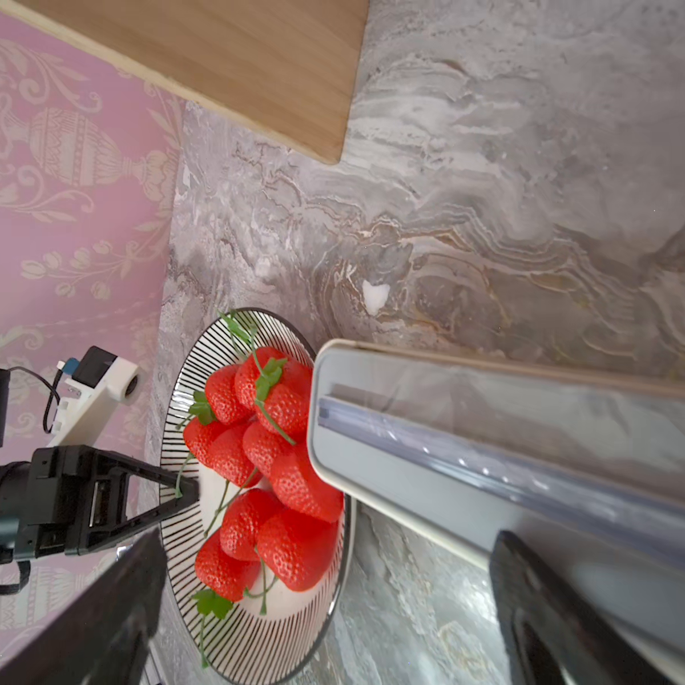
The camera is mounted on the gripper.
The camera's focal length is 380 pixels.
- Looking at the image, does the plate near (x=259, y=648) sit to the right of the end effector?
- no
- How far forward along the tool axis does the plate near (x=259, y=648) sit relative to the gripper's fingertips?
- 5.8 centimeters
- Relative to the claw's center line in the wrist camera, how far up or down is the plate near (x=259, y=648)?
- 15.6 centimeters down
